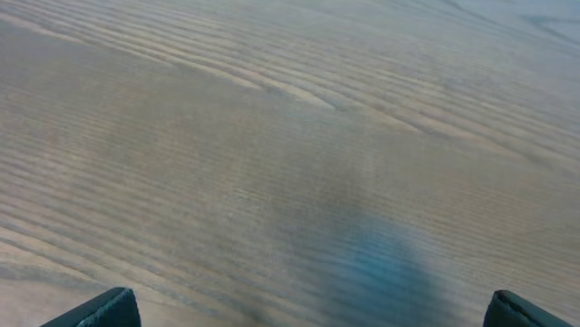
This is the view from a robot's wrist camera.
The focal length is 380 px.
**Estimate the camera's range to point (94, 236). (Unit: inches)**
8.7 in from the camera.

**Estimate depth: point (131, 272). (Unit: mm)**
Depth: 211 mm.

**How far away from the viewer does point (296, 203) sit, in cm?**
It's about 24.9 cm away.

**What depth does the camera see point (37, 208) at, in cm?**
Estimated at 23.0 cm.

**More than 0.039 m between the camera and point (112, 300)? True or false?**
true

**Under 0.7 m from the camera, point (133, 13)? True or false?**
true

